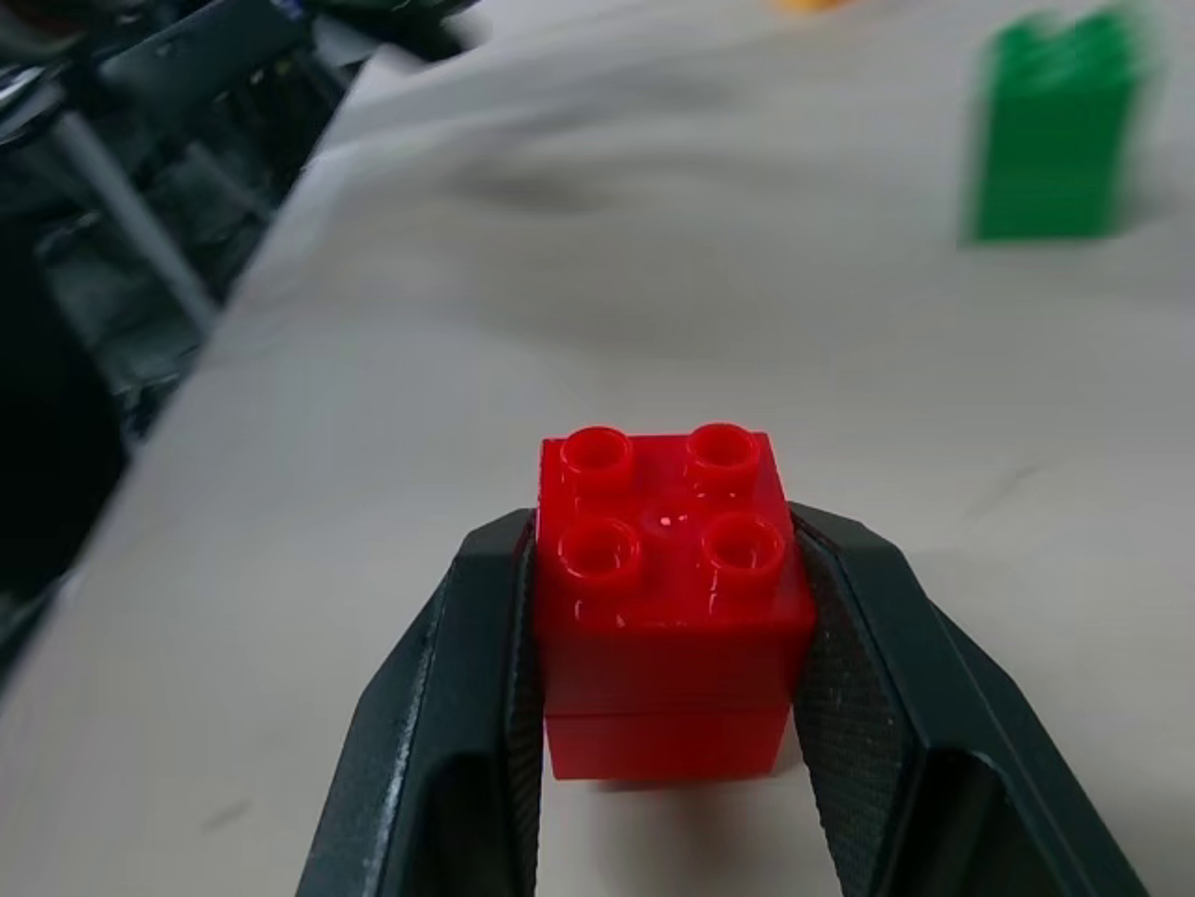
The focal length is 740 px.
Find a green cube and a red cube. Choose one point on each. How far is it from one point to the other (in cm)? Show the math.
Green cube: pixel (1065, 85), depth ≈ 15.1 cm
Red cube: pixel (674, 602), depth ≈ 7.6 cm
Gap in the image plane ≈ 12.7 cm
Depth gap = 15.1 - 7.6 = 7.5 cm
Straight-line distance = √(gap in the image plane² + depth gap²) = √(12.7² + 7.5²) = 14.7 cm
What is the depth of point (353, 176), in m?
0.323
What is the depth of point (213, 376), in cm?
23.0
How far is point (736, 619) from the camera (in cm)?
7.5
